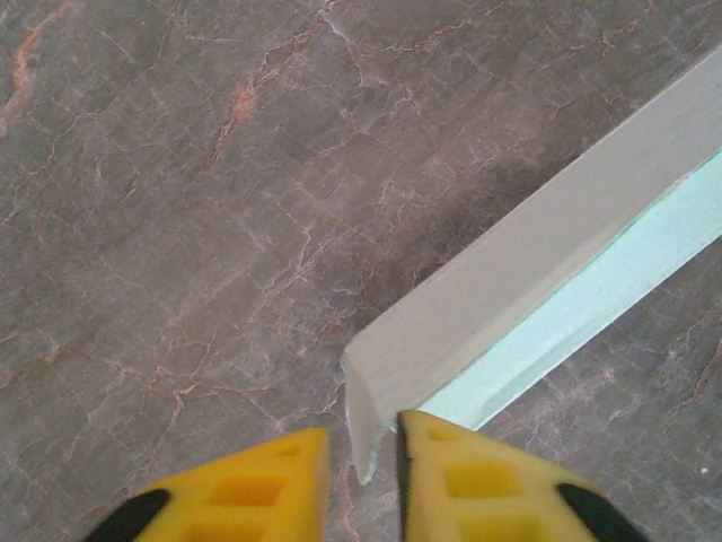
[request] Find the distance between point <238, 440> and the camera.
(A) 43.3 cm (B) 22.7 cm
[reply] B
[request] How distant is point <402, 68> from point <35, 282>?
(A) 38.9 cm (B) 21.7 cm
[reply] B
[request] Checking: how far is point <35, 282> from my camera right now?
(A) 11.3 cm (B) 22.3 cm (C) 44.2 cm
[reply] B
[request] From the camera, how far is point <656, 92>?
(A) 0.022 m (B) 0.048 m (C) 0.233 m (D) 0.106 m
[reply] C
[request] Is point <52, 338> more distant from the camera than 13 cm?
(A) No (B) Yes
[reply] B
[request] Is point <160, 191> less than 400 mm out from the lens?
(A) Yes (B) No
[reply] A
